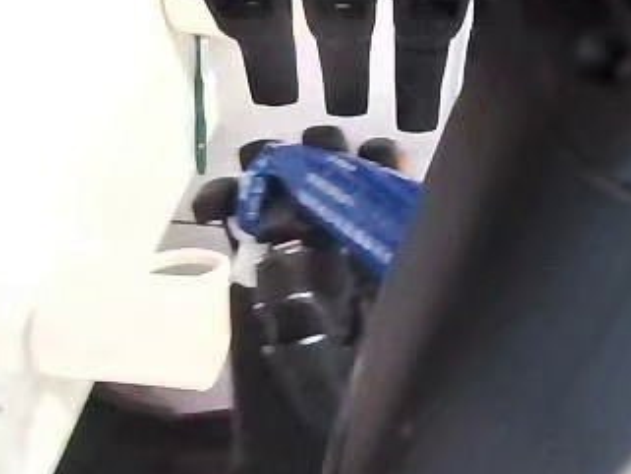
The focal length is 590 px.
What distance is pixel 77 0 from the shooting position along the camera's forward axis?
54.8 cm

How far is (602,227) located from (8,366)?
47.9 cm

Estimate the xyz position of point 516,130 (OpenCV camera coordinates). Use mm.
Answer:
(19, -10, 54)

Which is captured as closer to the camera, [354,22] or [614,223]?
[614,223]

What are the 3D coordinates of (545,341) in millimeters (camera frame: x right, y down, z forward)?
(24, 11, 60)

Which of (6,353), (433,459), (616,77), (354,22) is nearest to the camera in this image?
(616,77)

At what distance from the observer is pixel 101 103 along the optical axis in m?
0.566

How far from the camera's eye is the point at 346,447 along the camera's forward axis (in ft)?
0.309

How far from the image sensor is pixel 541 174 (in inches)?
2.07

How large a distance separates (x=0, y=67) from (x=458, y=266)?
0.545 meters

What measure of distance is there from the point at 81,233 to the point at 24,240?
0.233ft

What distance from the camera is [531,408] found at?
0.216ft

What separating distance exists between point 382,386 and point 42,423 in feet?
1.716

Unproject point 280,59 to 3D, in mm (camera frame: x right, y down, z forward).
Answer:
(-9, -43, 142)

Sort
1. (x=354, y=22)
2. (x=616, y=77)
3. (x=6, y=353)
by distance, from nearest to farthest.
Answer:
(x=616, y=77), (x=354, y=22), (x=6, y=353)

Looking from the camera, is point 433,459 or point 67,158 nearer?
point 433,459

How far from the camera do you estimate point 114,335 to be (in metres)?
0.448

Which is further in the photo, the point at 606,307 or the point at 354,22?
the point at 354,22

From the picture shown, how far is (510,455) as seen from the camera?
0.071 metres

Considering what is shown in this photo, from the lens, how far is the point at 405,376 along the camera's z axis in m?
0.075

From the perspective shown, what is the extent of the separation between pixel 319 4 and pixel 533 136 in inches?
3.46

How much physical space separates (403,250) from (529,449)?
2.8 centimetres

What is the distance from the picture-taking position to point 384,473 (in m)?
0.085
